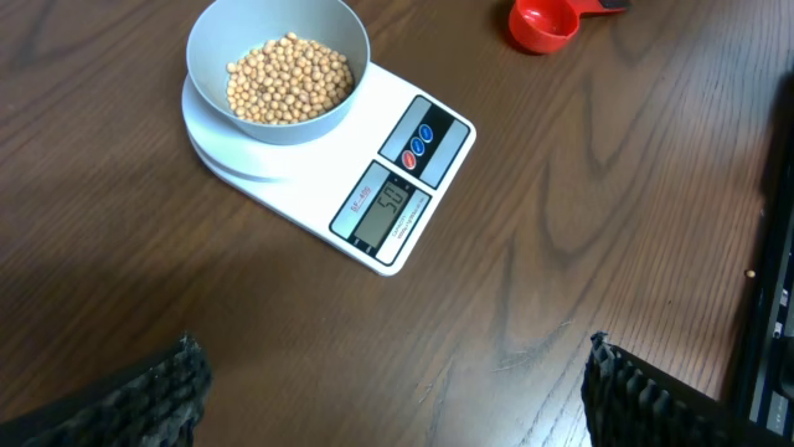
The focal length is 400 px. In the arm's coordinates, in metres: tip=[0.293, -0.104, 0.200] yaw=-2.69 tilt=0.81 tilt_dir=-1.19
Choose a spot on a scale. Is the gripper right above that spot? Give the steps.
Scale: at (356, 184)
Where the gripper would land: (374, 370)
Offset right in the picture ≈ -0.019 m
Offset up in the picture ≈ 0.135 m
Picture right, in the arm's axes = (cos(yaw), sin(yaw)) = (cos(-2.69), sin(-2.69)) = (-0.900, -0.436)
Picture up, in the arm's axes = (-sin(yaw), cos(yaw)) = (0.436, -0.900)
Move = offset right × picture right + offset up × picture up = -0.019 × (-0.900, -0.436) + 0.135 × (0.436, -0.900) = (0.076, -0.113) m
Goal = tip + move = (0.293, -0.104) + (0.076, -0.113) = (0.369, -0.217) m
Length of the move = √(0.076² + (-0.113)²) = 0.136 m
Lined up (within 0.02 m)? 0.136 ≥ 0.02, so no
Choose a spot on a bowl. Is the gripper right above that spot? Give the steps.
Bowl: at (238, 24)
Where the gripper would land: (374, 370)
Offset right in the picture ≈ -0.110 m
Offset up in the picture ≈ 0.237 m
Picture right, in the arm's axes = (cos(yaw), sin(yaw)) = (cos(-2.69), sin(-2.69)) = (-0.900, -0.436)
Picture up, in the arm's axes = (-sin(yaw), cos(yaw)) = (0.436, -0.900)
Move = offset right × picture right + offset up × picture up = -0.110 × (-0.900, -0.436) + 0.237 × (0.436, -0.900) = (0.202, -0.165) m
Goal = tip + move = (0.293, -0.104) + (0.202, -0.165) = (0.495, -0.269) m
Length of the move = √(0.202² + (-0.165)²) = 0.261 m
Lined up (within 0.02 m)? 0.261 ≥ 0.02, so no
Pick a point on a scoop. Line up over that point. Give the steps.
Scoop: at (530, 22)
Where the gripper would land: (374, 370)
Offset right in the picture ≈ 0.145 m
Offset up in the picture ≈ 0.328 m
Picture right, in the arm's axes = (cos(yaw), sin(yaw)) = (cos(-2.69), sin(-2.69)) = (-0.900, -0.436)
Picture up, in the arm's axes = (-sin(yaw), cos(yaw)) = (0.436, -0.900)
Move = offset right × picture right + offset up × picture up = 0.145 × (-0.900, -0.436) + 0.328 × (0.436, -0.900) = (0.013, -0.358) m
Goal = tip + move = (0.293, -0.104) + (0.013, -0.358) = (0.306, -0.462) m
Length of the move = √(0.013² + (-0.358)²) = 0.358 m
Already lined up (within 0.02 m)? 0.358 ≥ 0.02, so no
